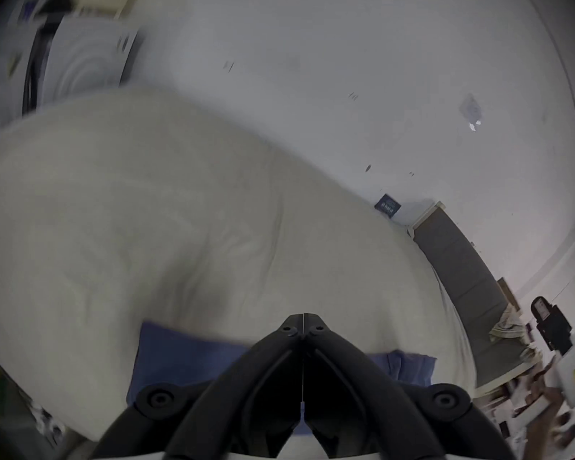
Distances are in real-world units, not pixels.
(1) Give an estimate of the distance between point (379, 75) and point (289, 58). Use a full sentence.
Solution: Measured point to point, point (379, 75) and point (289, 58) are 0.481 metres apart.
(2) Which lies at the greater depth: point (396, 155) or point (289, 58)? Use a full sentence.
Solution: Comparing how far point (396, 155) and point (289, 58) are from the camera, the farther is point (396, 155).
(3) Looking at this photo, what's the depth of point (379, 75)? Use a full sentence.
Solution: Point (379, 75) lies at roughly 0.801 metres from the camera.
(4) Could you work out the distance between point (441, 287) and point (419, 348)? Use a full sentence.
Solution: From point (441, 287) to point (419, 348) it is 0.539 metres.
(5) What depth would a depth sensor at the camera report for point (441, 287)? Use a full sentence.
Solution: Point (441, 287) sits 0.866 metres from the camera.
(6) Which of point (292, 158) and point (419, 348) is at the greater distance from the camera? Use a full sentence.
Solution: Looking at point (292, 158) and point (419, 348), the one further back is point (292, 158).
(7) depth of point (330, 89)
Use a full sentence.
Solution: The estimated depth of point (330, 89) from the camera is 0.883 metres.
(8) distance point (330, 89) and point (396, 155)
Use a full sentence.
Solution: Measured point to point, point (330, 89) and point (396, 155) are 0.553 metres apart.
